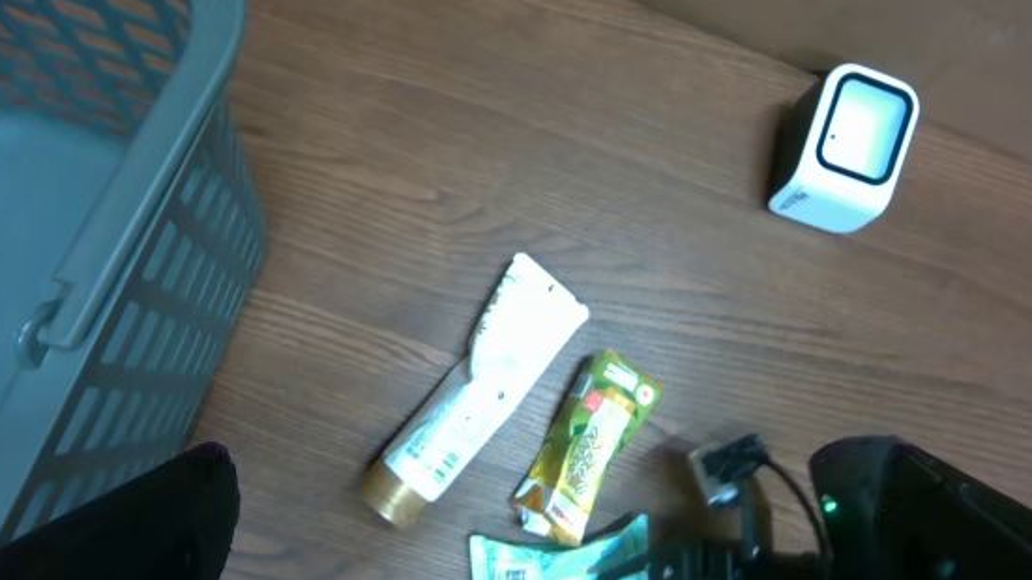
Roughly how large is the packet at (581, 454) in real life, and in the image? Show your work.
True span: about 13.6 cm
Opposite edges: (538, 533), (631, 364)
Span in the image = sqrt((631 - 538)^2 + (533 - 364)^2) = 193 px
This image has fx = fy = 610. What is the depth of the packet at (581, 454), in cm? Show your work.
Distance from the camera = focal length * true span / span in the image = 610 * 13.6 / 193 = 43.0 cm
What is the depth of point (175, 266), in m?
0.273
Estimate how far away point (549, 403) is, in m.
0.479
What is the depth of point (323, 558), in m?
0.423
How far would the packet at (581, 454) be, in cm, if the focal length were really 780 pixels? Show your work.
Distance from the camera = focal length * true span / span in the image = 780 * 13.6 / 193 = 55.0 cm
